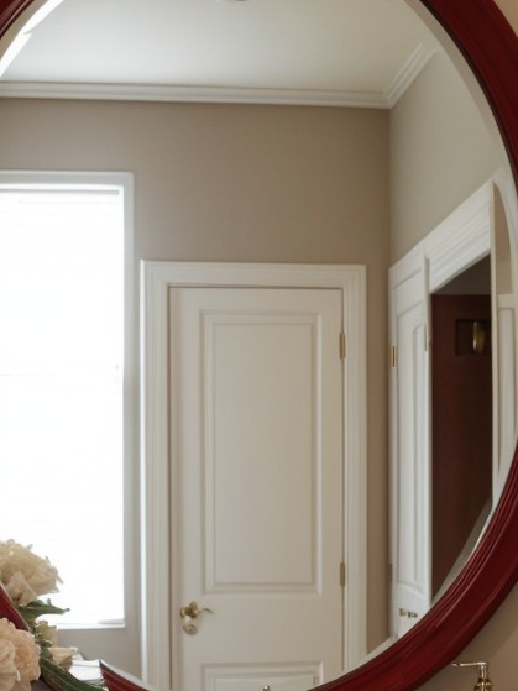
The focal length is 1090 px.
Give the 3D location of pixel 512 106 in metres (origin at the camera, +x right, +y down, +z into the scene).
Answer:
(0.46, -0.43, 2.02)

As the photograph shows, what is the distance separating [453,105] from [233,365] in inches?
24.4

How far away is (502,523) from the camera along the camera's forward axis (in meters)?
1.93

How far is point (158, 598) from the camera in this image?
6.05 ft

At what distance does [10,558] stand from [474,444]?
0.84 metres

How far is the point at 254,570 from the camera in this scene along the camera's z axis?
72.9 inches

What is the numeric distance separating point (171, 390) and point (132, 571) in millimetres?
318

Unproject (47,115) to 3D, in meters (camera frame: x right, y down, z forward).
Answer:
(-0.37, -0.40, 1.94)

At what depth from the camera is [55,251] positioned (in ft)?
6.17

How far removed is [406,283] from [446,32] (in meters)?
0.48

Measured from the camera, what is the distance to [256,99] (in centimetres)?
195

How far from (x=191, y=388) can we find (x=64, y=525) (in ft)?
1.04

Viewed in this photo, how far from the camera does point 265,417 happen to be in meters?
1.89

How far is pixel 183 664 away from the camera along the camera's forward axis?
1.85 meters

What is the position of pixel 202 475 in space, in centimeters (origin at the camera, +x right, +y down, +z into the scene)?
(-10, 22, 187)

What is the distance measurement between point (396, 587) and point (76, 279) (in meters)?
0.77

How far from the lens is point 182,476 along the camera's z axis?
1.87 metres

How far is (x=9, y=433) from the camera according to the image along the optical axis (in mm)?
1863
